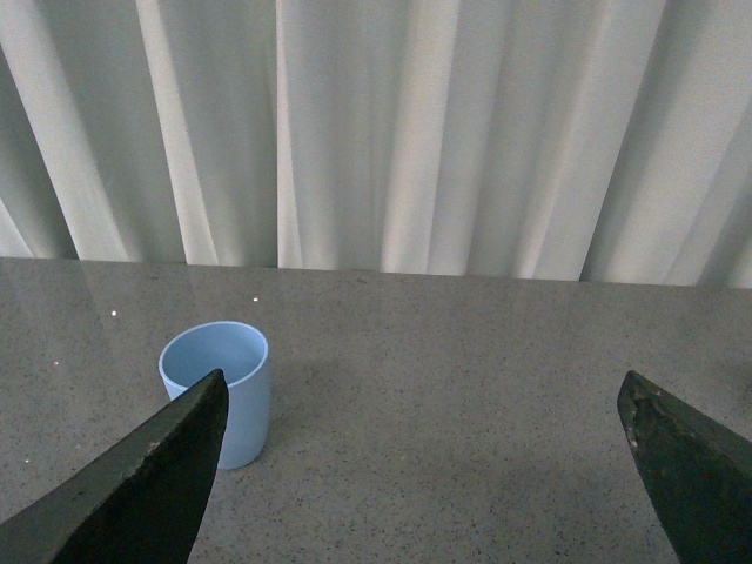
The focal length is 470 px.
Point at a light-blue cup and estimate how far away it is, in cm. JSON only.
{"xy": [233, 347], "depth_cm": 39.4}
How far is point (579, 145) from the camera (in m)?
0.550
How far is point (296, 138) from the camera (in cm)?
55.8
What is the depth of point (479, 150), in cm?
57.2
